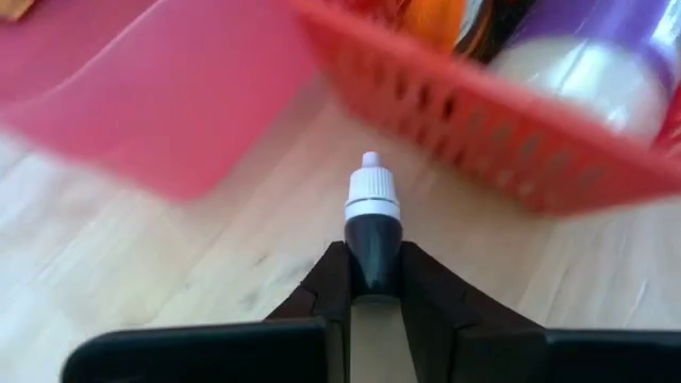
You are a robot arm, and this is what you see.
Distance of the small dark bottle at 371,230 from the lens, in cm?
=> Around 8.8 centimeters.
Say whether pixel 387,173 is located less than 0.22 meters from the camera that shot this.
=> Yes.
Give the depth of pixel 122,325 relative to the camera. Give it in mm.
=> Around 104 millimeters.
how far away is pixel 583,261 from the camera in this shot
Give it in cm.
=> Around 9.6 centimeters.
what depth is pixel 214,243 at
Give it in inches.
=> Around 4.3 inches.
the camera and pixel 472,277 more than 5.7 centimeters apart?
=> Yes.
